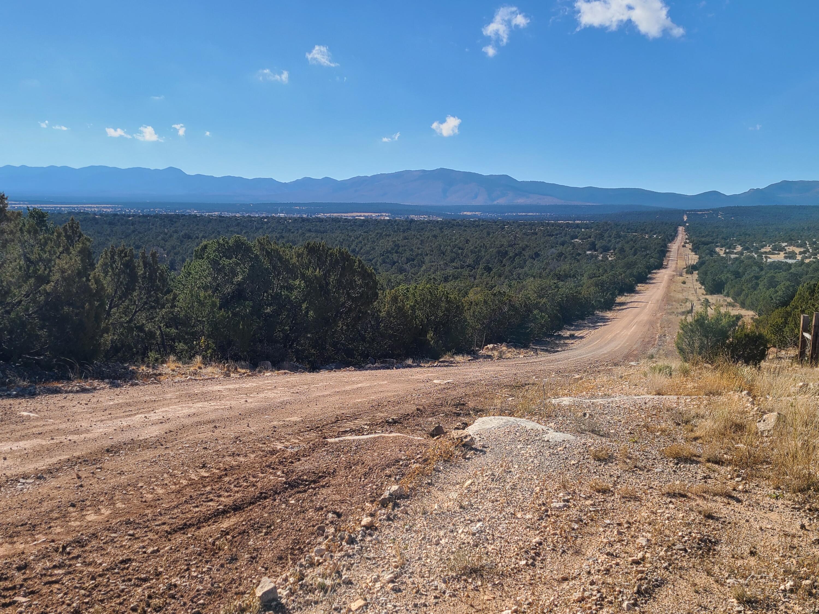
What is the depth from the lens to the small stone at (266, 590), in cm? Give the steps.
Edges: (266, 576), (266, 604)
Real size parallel to the image plane ~ 18.6 cm
Apparent size = 604 - 576 = 28 px
Focal length ~ 480 px
Depth = focal length * real size / apparent size = 480 * 18.6 / 28 = 318.9 cm
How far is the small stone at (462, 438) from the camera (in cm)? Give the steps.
Edges: (453, 430), (474, 445)
Real size parallel to the image plane ~ 32.4 cm
Apparent size = sqrt((474 - 453)**2 + (445 - 430)**2) = 26 px
Depth = focal length * real size / apparent size = 480 * 32.4 / 26 = 598.2 cm
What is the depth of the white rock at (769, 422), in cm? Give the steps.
Edges: (778, 412), (762, 435)
Real size parallel to the image plane ~ 32.8 cm
Apparent size = sqrt((778 - 762)**2 + (435 - 412)**2) = 28 px
Depth = focal length * real size / apparent size = 480 * 32.8 / 28 = 562.3 cm
